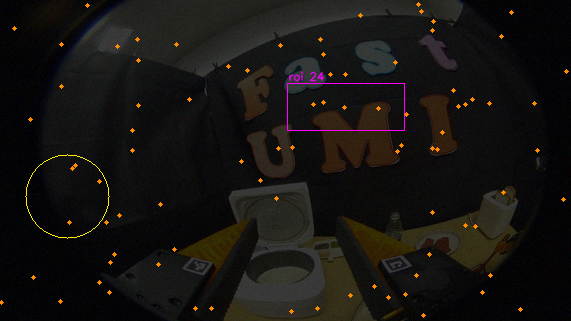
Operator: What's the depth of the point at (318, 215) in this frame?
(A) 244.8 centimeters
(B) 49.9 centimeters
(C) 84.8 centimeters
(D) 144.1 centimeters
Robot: C
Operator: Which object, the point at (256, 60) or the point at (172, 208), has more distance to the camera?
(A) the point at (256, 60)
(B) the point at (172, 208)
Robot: A
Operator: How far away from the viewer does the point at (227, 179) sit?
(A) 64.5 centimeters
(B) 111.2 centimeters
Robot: B
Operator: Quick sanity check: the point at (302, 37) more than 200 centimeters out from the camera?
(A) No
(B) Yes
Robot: A
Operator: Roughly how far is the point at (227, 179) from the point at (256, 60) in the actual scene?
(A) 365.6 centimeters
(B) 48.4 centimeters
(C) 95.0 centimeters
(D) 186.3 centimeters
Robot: C
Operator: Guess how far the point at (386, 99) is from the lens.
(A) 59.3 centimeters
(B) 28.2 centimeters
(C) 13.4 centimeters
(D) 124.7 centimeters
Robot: A
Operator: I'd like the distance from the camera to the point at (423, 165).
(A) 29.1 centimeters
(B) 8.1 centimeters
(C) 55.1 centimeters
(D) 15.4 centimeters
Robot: C
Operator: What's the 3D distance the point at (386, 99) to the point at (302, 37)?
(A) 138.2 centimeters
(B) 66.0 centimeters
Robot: B
